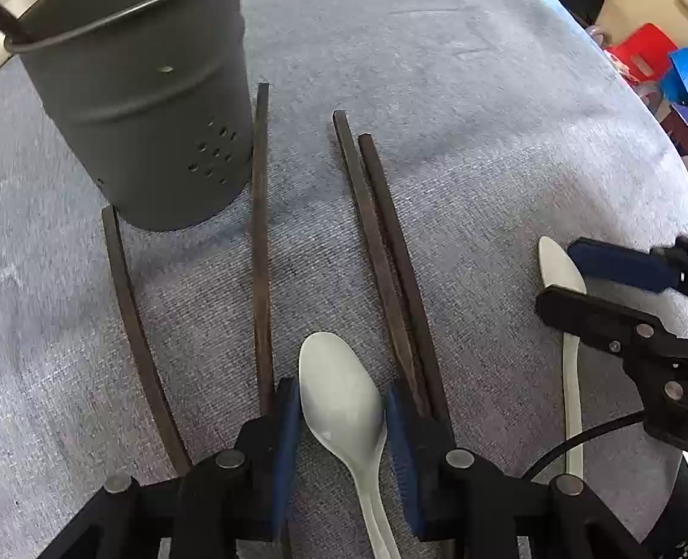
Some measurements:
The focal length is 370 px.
How far away does the spot at (589, 408) sit from the point where this was shot? Reply in plain English.
The estimated depth of the spot at (589, 408) from the camera is 14.0 cm.

Depth reading at the grey tablecloth at (461, 93)? Reply in plain English.
The grey tablecloth at (461, 93) appears at a camera distance of 21.0 cm.

Is it the case that the spot at (346, 297) is closer to the camera than the spot at (546, 70)?
yes

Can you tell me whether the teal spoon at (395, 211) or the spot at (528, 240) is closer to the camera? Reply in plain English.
I don't see a teal spoon.

Roughly how far is the spot at (519, 149) from the white spoon at (343, 406) in the actual scene? Reply in plain English.
The distance separating the spot at (519, 149) and the white spoon at (343, 406) is roughly 18.1 cm.

Estimate the distance from the camera to the grey metal cup at (147, 81). Reply in plain English.
The distance between the camera and the grey metal cup at (147, 81) comes out to 8.6 cm.

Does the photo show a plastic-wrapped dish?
no

